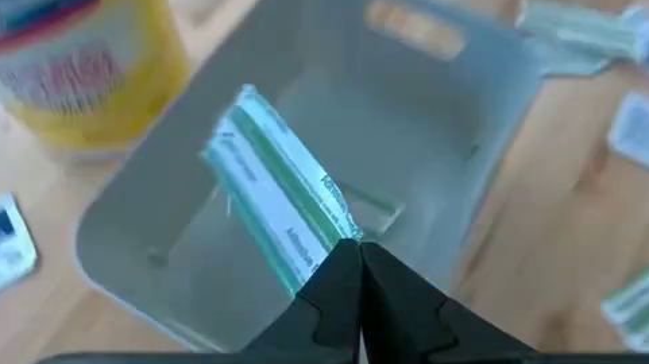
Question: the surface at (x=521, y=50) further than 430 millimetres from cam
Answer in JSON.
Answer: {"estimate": false}

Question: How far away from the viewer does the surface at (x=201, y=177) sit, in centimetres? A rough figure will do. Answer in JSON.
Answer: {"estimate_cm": 23}

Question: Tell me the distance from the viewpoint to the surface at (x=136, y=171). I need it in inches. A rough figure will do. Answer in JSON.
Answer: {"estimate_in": 7}

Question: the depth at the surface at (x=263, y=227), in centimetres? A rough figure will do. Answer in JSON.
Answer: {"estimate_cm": 14}

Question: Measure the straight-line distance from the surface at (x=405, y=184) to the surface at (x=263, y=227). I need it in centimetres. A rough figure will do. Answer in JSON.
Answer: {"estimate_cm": 14}

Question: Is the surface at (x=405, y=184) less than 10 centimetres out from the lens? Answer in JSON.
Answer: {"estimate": false}

